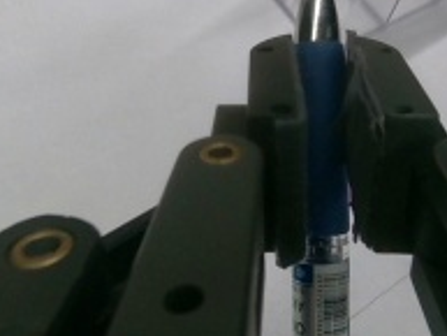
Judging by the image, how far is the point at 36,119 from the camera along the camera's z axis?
227mm

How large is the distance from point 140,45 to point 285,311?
14.1 centimetres

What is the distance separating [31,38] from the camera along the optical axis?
0.804 ft

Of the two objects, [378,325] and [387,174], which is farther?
[378,325]

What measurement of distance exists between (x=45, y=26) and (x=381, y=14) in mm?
166

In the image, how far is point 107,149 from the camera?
22.3 cm

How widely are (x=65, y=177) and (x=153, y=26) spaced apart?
8.7cm

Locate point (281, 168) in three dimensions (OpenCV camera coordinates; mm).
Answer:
(9, 0, 78)

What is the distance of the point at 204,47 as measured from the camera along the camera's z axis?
0.248m

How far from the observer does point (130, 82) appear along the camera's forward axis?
23.7 cm

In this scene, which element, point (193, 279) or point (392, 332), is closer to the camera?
point (193, 279)

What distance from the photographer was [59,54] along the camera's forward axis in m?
0.242

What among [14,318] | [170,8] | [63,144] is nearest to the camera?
[14,318]

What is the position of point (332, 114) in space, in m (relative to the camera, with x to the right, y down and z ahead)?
(0.022, -0.011, 0.099)

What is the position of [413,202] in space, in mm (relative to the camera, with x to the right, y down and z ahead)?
(31, 6, 80)

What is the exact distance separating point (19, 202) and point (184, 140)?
0.070 m

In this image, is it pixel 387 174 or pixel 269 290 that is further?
pixel 269 290

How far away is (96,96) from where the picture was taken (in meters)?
0.233

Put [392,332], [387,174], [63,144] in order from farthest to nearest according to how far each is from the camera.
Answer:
[63,144] → [392,332] → [387,174]

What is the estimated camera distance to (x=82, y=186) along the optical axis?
0.216 metres

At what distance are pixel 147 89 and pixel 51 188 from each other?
0.060 metres

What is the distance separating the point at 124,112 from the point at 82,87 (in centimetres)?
2.3

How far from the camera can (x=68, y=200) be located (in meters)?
0.213
